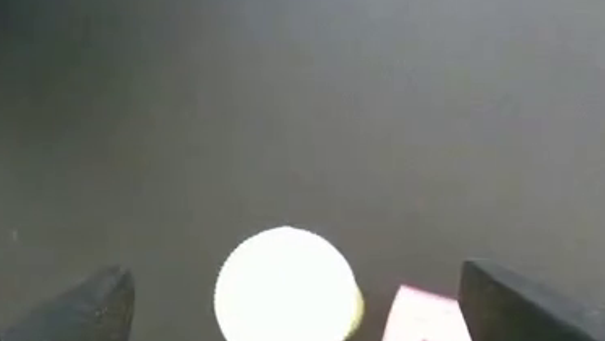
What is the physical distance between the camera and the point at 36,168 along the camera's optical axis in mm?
193

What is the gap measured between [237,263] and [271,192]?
70mm

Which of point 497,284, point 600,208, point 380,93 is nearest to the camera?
point 497,284

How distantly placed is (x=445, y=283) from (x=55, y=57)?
167mm

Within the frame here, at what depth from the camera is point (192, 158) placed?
181mm

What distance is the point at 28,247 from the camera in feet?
0.605

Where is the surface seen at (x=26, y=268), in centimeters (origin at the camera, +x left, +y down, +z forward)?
(10.0, 3.6, 18.2)

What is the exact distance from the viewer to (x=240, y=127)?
0.181m

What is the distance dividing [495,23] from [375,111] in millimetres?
46

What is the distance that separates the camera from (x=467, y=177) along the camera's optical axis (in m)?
0.161

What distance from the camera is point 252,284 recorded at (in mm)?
102

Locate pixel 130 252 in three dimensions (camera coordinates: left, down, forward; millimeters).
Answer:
(59, 28, 176)

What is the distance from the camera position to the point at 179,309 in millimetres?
167

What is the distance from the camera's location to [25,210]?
189 millimetres

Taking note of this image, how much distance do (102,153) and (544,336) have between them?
0.155 metres

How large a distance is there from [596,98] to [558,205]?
34 mm

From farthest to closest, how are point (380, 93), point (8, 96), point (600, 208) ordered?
point (8, 96), point (380, 93), point (600, 208)

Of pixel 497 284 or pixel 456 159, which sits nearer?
pixel 497 284

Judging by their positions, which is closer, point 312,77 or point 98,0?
point 312,77

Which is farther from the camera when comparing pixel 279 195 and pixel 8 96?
pixel 8 96

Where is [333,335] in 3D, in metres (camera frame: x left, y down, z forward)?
(-0.006, 0.031, 0.098)

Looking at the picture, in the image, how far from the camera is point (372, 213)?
16.4 cm

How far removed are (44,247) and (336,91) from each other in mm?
117
